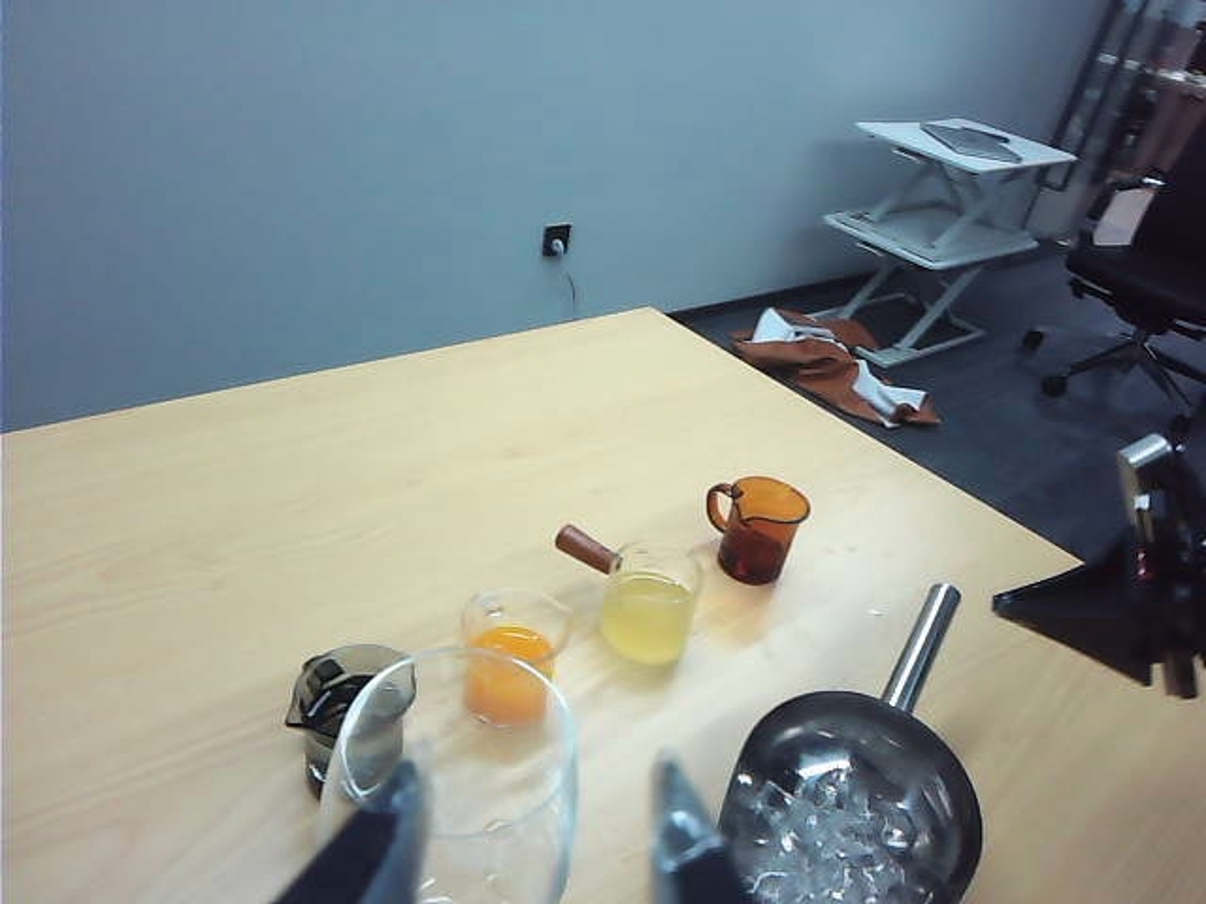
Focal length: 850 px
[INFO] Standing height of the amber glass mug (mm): 62
